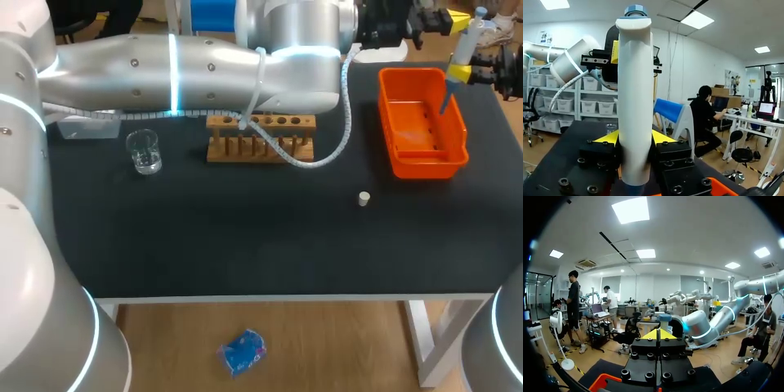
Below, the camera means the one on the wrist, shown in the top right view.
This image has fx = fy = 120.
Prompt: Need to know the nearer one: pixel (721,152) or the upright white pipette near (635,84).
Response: The upright white pipette near (635,84).

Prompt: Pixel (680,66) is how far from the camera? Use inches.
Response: 123.0 inches.

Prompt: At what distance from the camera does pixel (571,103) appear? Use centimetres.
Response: 178.3 centimetres.

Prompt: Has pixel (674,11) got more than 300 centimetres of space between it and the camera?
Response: Nope.

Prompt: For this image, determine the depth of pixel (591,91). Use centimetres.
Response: 189.6 centimetres.

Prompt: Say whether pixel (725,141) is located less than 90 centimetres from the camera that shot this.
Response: Nope.

